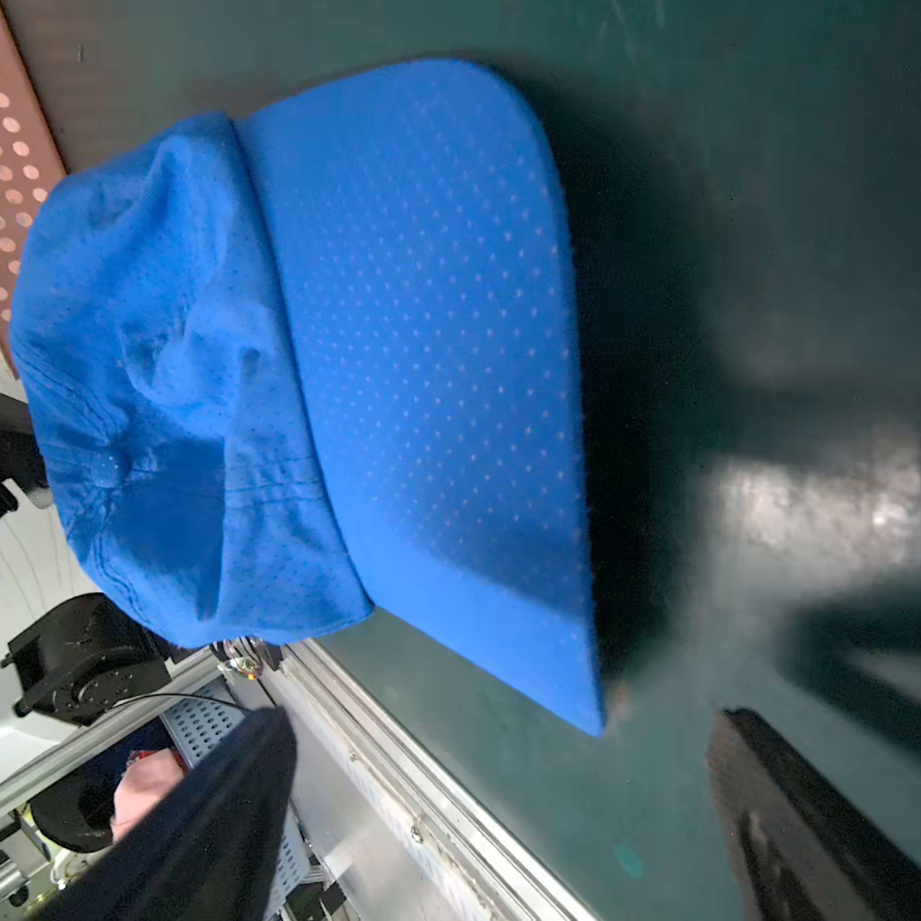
offset from gripper axis to the brim at column 431, row 377 = Left 15 millimeters; up 47 millimeters
the brim at column 431, row 377 forward offset from the gripper tips along the gripper's axis = 49 millimeters
